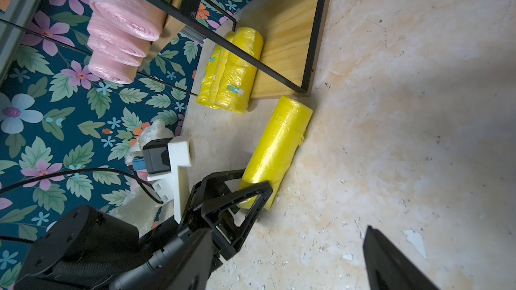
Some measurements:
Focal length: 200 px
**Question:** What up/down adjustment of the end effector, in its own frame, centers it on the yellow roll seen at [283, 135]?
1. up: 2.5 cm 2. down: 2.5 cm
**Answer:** 2.

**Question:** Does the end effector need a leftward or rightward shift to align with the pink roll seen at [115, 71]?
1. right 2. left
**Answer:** 2.

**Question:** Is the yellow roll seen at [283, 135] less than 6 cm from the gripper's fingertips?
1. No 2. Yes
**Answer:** 1.

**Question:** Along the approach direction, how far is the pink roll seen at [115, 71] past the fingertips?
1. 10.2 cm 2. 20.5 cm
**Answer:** 2.

